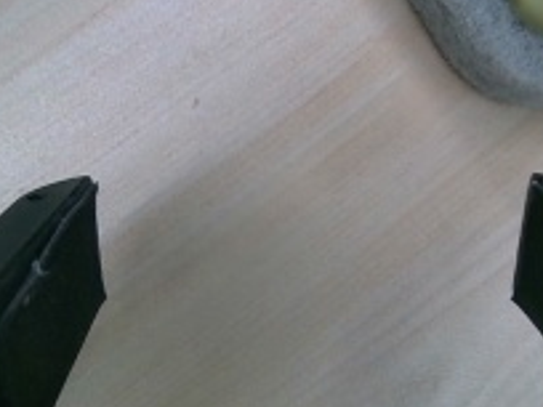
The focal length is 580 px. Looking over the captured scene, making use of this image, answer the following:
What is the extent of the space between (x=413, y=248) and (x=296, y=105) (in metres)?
0.047

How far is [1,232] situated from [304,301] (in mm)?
82

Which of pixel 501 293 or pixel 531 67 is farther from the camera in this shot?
pixel 501 293

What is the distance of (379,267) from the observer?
0.147m

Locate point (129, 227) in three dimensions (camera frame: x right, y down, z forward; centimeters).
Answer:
(-3.3, 0.6, 13.4)

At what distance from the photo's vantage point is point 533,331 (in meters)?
0.156

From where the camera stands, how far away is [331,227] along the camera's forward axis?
0.145m

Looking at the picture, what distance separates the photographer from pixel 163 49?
0.136 metres

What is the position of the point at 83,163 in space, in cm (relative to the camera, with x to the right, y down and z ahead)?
(-4.3, -0.9, 13.2)

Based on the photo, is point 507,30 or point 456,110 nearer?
point 507,30

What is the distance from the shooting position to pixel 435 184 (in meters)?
0.150

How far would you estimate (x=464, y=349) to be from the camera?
15.2cm

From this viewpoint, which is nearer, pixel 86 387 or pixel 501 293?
pixel 86 387

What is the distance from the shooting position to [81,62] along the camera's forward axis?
0.132 meters

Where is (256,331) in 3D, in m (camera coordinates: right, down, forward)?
(-0.004, 0.031, 0.141)

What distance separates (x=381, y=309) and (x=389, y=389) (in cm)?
2.0

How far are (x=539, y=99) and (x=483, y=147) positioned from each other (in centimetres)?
1.8

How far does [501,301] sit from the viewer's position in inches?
6.06

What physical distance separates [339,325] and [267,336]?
18 mm

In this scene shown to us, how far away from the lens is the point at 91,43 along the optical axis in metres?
0.132

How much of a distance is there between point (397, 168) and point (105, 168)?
0.238 feet
